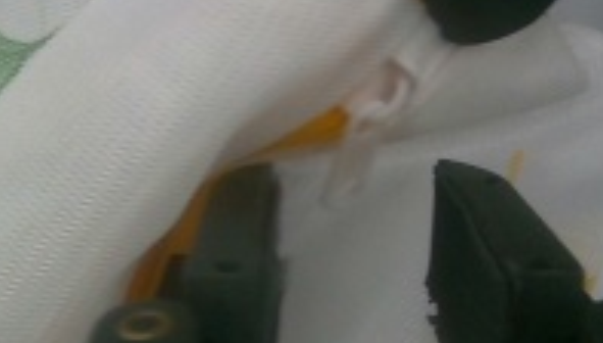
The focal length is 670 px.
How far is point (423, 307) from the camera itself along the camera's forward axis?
153 mm

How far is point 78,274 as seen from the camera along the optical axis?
0.08 metres

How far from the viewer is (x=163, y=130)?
8.4 cm

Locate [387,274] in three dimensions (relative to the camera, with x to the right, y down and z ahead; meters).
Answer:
(0.020, 0.024, 0.156)

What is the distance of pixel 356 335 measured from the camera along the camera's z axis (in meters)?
0.15

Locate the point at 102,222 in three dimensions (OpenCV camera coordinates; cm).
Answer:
(-2.4, 0.6, 8.1)

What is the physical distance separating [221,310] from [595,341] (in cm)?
3.7

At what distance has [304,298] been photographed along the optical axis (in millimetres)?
150

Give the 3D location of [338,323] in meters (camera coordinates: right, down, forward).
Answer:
(0.008, 0.034, 0.150)

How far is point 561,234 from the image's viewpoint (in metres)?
0.17

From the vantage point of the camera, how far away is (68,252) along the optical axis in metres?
0.08

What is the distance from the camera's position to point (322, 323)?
149 mm

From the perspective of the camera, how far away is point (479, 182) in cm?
9.4
